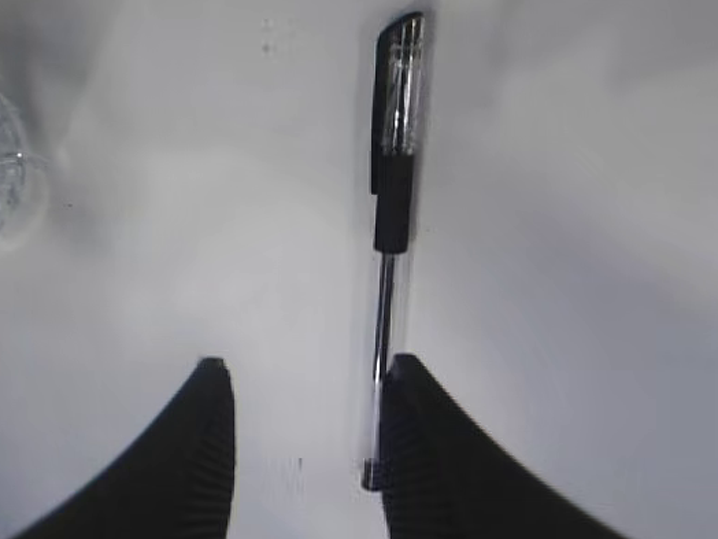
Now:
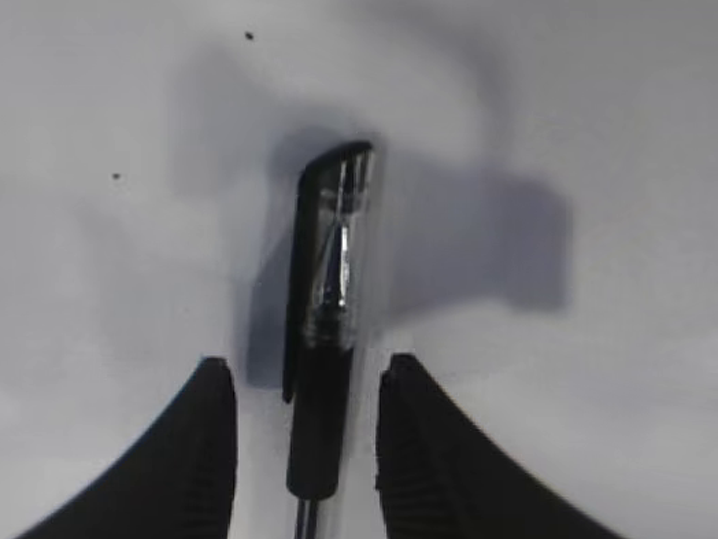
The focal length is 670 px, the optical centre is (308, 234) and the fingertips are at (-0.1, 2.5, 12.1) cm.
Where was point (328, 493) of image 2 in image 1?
[401, 250]
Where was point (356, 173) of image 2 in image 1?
[412, 33]
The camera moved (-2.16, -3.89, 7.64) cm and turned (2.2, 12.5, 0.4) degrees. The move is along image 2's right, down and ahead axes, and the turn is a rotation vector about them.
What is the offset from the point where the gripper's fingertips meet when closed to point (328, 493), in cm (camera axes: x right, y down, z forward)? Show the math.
Same point in image 1: (401, 250)
Lens distortion: small
Corrected for the turn = (401, 250) rotated by (-2.2, -12.5, -0.4) degrees = (254, 276)
Parallax in y = 276 - 493 = -217 px
Pixels from centre = 276 - 234 = 42 px
Depth = (focal length * move down - pixels from centre * move ahead) / parallax = (670 * (-3.89) - 42 * 7.64) / (-217) = (-2606.3 - 320.88) / (-217) = -2927.18 / (-217) = 13.5 cm
Right of the camera = (x - centre x) * depth / focal length = (328 - 308) * 13.5 / 670 = 0.4 cm
Down from the camera = (y - centre y) * depth / focal length = (493 - 234) * 13.5 / 670 = 5.2 cm
From the fingertips = (right, down, depth) - fingertips = (0.4, 5.2, 13.5) - (-0.1, 2.5, 12.1) = (0.5, 2.7, 1.4) cm
Is that point where the fingertips would close? no
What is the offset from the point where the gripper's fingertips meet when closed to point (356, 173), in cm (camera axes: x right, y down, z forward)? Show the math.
Same point in image 1: (412, 33)
Lens distortion: small
Corrected for the turn = (412, 33) rotated by (-2.2, -12.5, -0.4) degrees = (263, 62)
Parallax in y = 62 - 173 = -111 px
Pixels from centre = 62 - 234 = -172 px
Depth = (focal length * move down - pixels from centre * move ahead) / parallax = (670 * (-3.89) - (-172) * 7.64) / (-111) = (-2606.3 - (-1314.08)) / (-111) = -1292.22 / (-111) = 11.6 cm
Right of the camera = (x - centre x) * depth / focal length = (356 - 308) * 11.6 / 670 = 0.8 cm
Down from the camera = (y - centre y) * depth / focal length = (173 - 234) * 11.6 / 670 = -1.1 cm
From the fingertips = (right, down, depth) - fingertips = (0.8, -1.1, 11.6) - (-0.1, 2.5, 12.1) = (0.9, -3.6, -0.5) cm
Is that point where the fingertips would close? no
